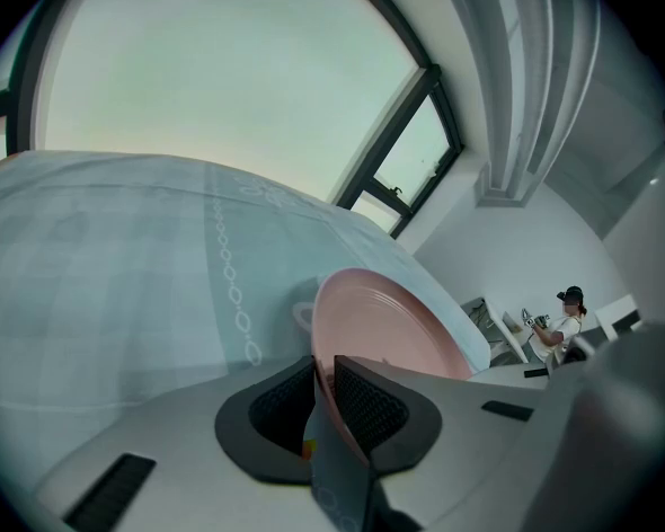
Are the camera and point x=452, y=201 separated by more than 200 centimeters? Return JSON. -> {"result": false}
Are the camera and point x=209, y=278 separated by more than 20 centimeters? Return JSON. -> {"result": false}
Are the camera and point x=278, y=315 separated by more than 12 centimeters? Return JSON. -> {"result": true}
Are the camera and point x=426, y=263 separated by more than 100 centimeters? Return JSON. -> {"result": true}
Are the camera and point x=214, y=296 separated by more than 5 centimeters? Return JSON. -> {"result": true}
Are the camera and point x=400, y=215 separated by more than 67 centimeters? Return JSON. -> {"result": true}
